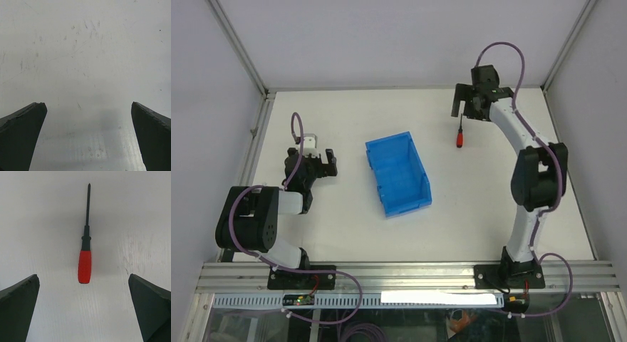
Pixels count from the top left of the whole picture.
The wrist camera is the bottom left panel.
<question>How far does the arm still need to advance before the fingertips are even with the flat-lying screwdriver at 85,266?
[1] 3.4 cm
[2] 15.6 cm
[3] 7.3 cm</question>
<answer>[3] 7.3 cm</answer>
